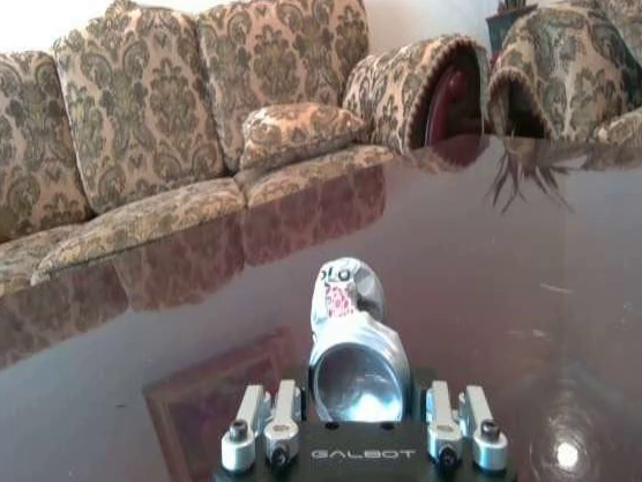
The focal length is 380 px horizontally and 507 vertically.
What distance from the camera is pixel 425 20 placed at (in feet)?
6.792

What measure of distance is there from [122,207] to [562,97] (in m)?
1.394

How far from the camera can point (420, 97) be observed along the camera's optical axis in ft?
3.817

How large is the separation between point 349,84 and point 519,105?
29.09 inches

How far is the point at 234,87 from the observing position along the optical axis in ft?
5.116

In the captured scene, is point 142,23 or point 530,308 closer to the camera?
point 530,308

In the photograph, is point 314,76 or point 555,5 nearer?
point 555,5

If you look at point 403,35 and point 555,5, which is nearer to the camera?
point 555,5

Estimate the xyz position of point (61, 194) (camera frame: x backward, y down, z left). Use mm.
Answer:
(-1418, -128, 961)

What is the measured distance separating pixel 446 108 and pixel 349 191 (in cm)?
67.5

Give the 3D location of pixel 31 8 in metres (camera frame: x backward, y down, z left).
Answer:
(-1.594, -0.714, 1.188)

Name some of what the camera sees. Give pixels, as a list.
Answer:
- crushed clear bottle [351, 343]

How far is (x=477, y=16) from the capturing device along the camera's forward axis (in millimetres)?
2156

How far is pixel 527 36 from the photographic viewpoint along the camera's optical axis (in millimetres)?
1028

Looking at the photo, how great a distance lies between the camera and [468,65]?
3.980 ft

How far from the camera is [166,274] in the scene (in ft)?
1.805

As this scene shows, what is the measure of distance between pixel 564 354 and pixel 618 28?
1.058 metres

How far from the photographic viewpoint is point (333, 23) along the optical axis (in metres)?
1.647
